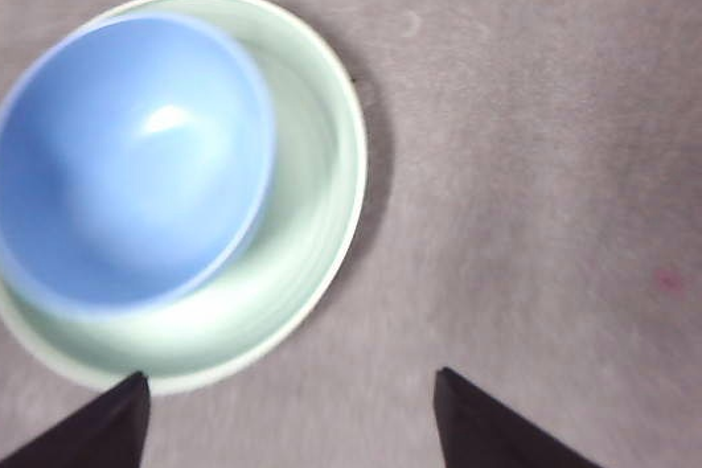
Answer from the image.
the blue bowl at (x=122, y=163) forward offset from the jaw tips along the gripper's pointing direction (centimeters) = 21.6
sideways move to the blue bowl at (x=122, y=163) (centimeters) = 9.2 left
